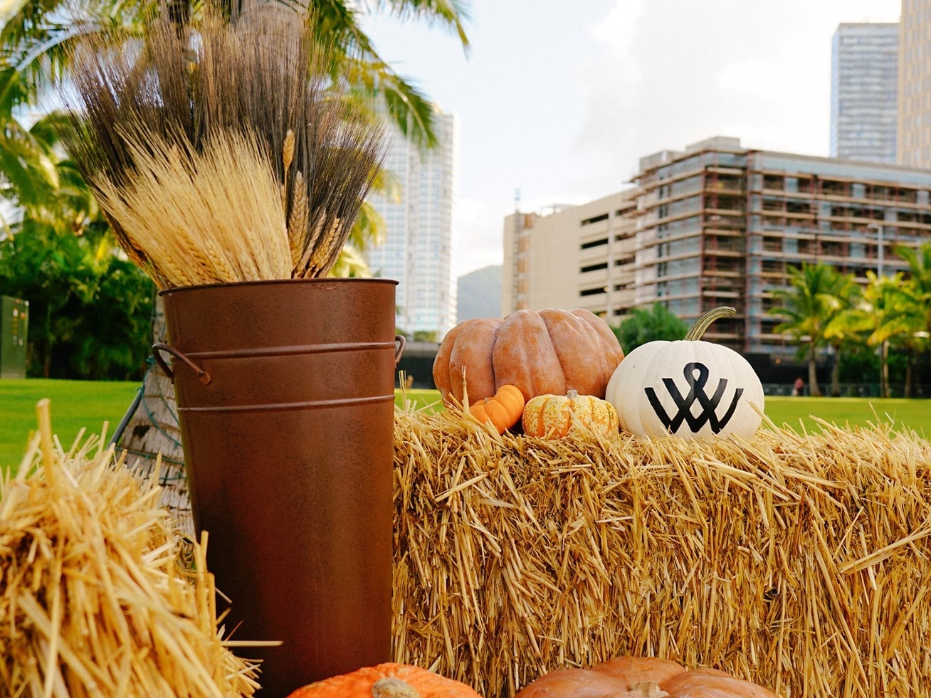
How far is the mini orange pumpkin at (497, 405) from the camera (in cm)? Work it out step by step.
Endpoints: (479, 421), (522, 393)
Physical size ≈ 18.0 cm
Size in the image = √((522 - 479)² + (421 - 393)²) = 51 px
Focal length ≈ 940 px
Distance = focal length × physical size / size in the image = 940 × 18.0 / 51 = 331.8 cm
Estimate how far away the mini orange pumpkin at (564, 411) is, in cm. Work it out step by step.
Endpoints: (521, 420), (617, 413)
Physical size ≈ 33.0 cm
Size in the image = √((617 - 521)² + (420 - 413)²) = 96 px
Distance = focal length × physical size / size in the image = 940 × 33.0 / 96 = 323.1 cm
